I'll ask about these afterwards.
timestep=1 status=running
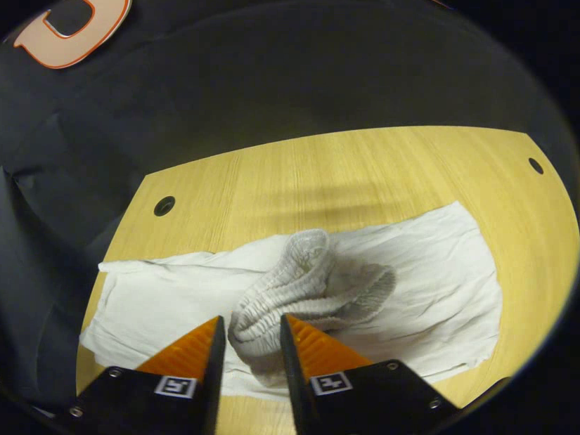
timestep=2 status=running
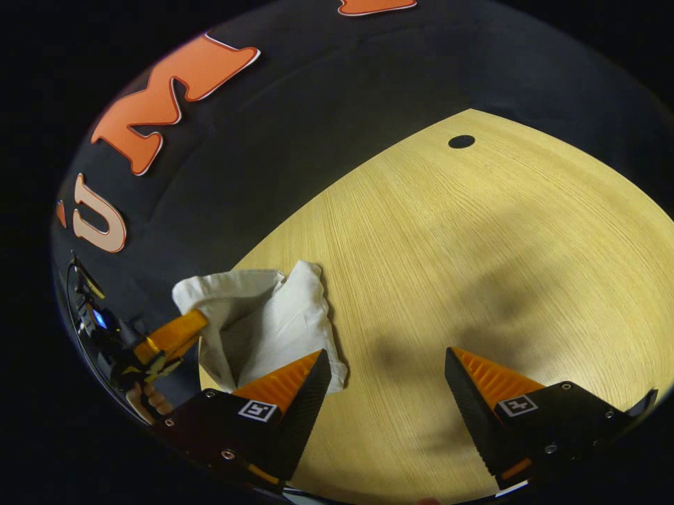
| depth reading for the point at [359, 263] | 13 inches |
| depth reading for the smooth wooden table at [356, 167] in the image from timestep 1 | 16 inches |
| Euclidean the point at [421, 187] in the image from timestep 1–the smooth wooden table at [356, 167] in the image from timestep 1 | 5 inches |
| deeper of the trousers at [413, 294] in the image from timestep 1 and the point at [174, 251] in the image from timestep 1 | the point at [174, 251] in the image from timestep 1 |
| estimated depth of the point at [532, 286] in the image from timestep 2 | 6 inches |
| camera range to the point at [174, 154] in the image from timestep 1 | 17 inches |
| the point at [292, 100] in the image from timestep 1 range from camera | 14 inches |
